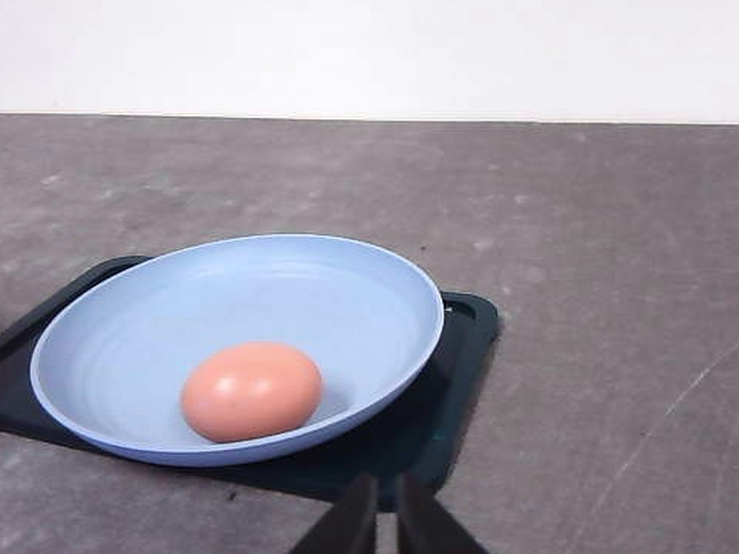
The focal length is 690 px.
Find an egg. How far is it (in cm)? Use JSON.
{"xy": [256, 389], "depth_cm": 28.7}
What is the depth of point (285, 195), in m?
0.579
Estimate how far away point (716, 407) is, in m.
0.323
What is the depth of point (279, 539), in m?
0.271
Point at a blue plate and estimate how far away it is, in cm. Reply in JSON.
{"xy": [113, 360], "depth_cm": 36.0}
